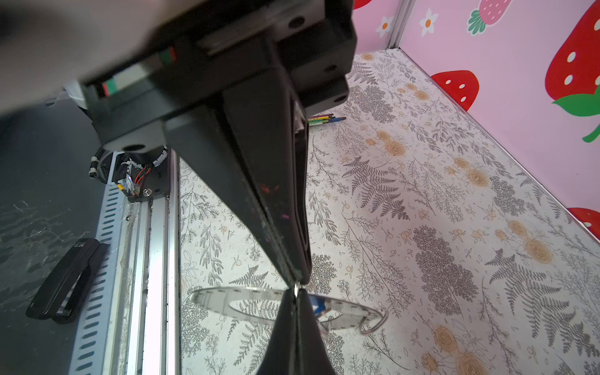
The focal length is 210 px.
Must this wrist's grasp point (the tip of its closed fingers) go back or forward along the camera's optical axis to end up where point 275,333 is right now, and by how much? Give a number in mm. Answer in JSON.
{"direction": "back", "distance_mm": 26}

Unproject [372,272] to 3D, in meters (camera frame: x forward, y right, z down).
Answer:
(0.340, 0.124, 0.136)

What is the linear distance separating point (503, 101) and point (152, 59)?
692mm

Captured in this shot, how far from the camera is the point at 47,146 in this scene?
461 millimetres

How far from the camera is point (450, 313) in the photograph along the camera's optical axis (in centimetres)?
31.2

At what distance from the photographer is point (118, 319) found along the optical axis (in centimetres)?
29.9

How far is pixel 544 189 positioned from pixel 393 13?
61.5 centimetres

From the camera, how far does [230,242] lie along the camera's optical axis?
1.186ft

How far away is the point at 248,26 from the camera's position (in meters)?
0.066

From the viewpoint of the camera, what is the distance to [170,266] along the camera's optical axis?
1.117ft

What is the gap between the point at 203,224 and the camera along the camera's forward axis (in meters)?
0.378

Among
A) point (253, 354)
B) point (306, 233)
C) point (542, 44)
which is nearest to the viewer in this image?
point (306, 233)

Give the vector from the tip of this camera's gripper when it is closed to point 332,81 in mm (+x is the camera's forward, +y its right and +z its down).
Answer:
(11, 19, -98)

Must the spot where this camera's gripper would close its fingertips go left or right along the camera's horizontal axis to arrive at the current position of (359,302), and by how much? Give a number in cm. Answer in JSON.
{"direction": "right", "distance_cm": 9.6}

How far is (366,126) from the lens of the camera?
0.513 meters

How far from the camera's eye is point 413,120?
1.728ft

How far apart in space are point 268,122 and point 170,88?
3.3 cm

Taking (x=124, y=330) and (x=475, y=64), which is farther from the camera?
(x=475, y=64)

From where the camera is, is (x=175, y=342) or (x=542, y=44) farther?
(x=542, y=44)

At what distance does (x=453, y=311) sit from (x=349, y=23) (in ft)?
1.304

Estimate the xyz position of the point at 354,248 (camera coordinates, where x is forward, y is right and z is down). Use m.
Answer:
(0.359, 0.098, 0.106)

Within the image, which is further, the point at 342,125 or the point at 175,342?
the point at 342,125

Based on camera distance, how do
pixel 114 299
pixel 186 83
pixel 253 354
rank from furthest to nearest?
pixel 114 299
pixel 253 354
pixel 186 83

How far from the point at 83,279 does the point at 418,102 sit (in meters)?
0.770

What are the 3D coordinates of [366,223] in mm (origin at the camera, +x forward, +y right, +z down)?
(384, 127, 70)

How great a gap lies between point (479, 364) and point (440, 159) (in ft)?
1.107

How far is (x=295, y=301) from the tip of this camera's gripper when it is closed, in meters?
0.012
